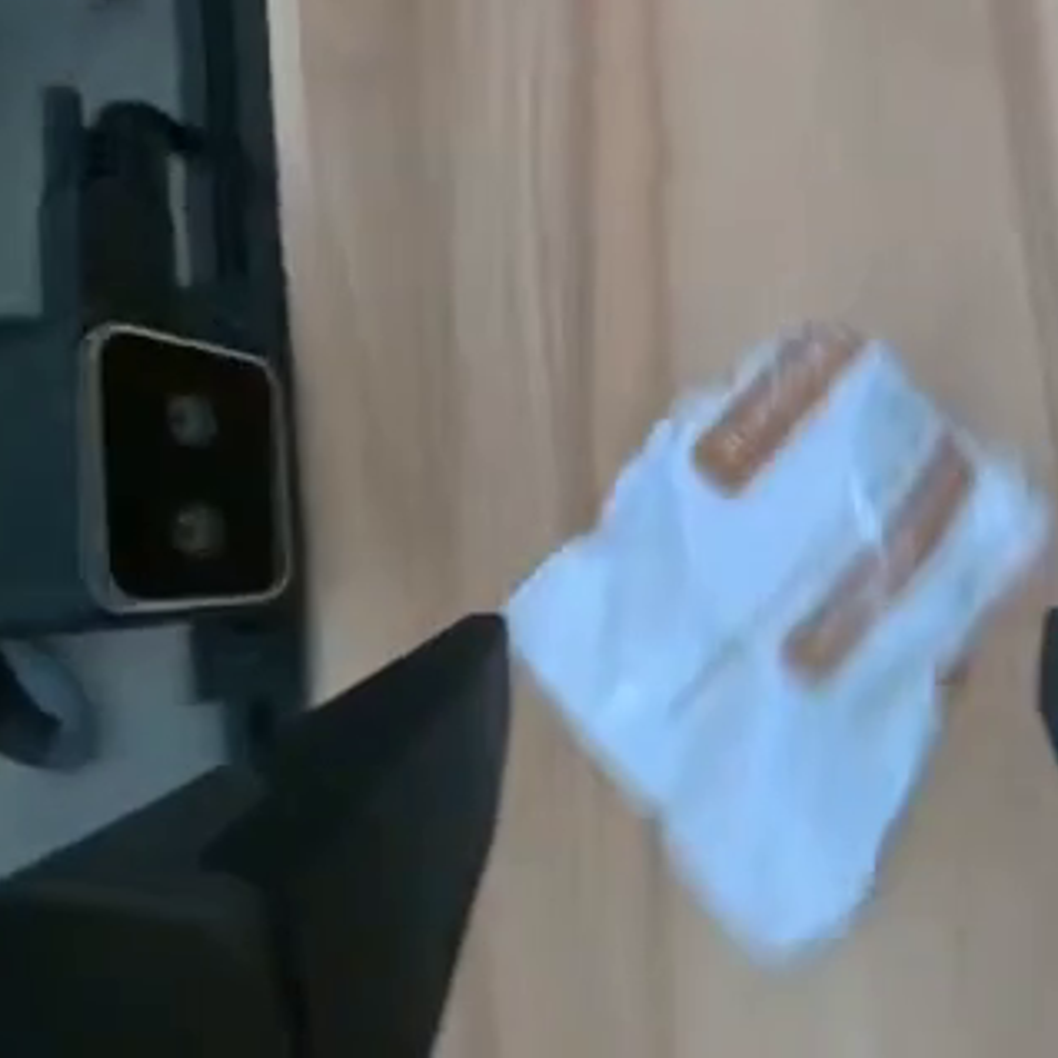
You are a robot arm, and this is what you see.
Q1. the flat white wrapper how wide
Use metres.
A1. 0.082 m

